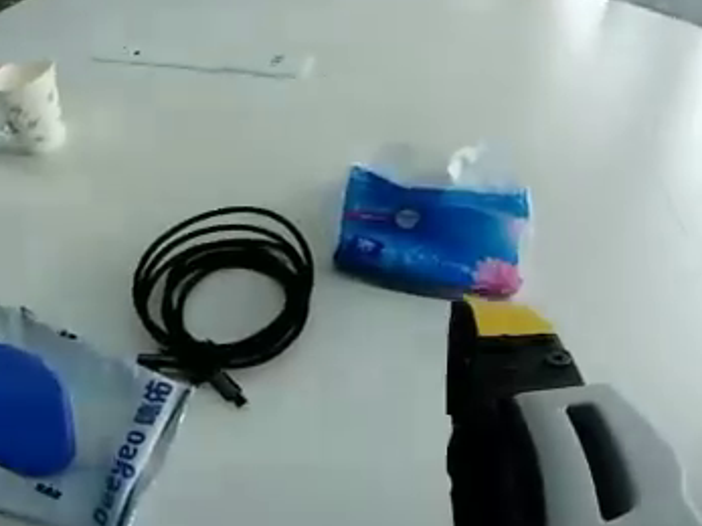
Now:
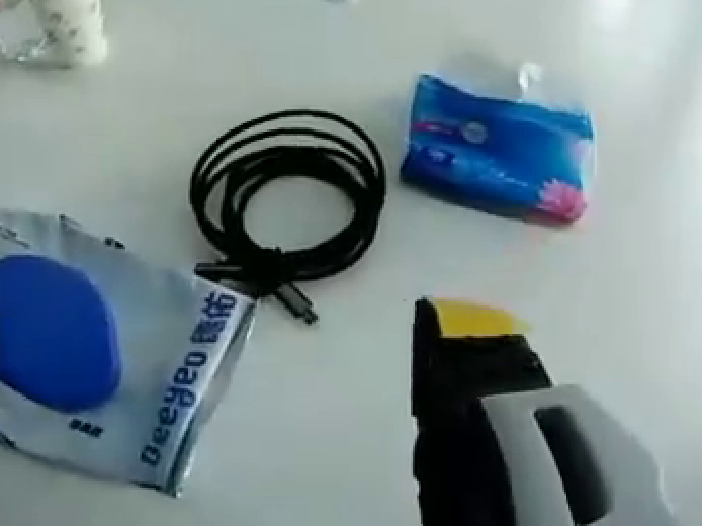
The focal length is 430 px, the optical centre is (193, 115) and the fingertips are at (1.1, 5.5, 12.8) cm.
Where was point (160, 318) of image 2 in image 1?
[107, 401]
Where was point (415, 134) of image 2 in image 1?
[348, 223]
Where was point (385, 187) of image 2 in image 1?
[313, 279]
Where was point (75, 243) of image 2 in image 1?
[34, 333]
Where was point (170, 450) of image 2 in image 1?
[116, 512]
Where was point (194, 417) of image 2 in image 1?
[134, 486]
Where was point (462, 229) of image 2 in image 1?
[391, 311]
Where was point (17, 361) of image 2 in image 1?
out of view
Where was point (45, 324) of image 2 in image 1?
[10, 402]
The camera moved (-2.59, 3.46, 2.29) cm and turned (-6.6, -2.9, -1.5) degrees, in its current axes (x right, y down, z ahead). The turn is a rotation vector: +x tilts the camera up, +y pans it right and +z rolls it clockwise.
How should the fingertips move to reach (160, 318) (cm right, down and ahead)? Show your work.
Same point in image 1: (107, 401)
Lens distortion: too large to triangulate
Depth ≈ 19.5 cm
Right of the camera ≈ -1.6 cm
Down from the camera ≈ 10.1 cm
Offset = (right, down, depth) - fingertips = (-1.6, 10.1, 19.5) - (1.1, 5.5, 12.8) = (-2.7, 4.6, 6.7) cm
Would the fingertips close on that exact spot? no
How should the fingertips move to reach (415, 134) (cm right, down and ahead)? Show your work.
Same point in image 1: (348, 223)
Lens distortion: too large to triangulate
Depth ≈ 25.0 cm
Right of the camera ≈ 14.2 cm
Down from the camera ≈ 1.2 cm
Offset = (right, down, depth) - fingertips = (14.2, 1.2, 25.0) - (1.1, 5.5, 12.8) = (13.1, -4.3, 12.2) cm
Would the fingertips close on that exact spot? no
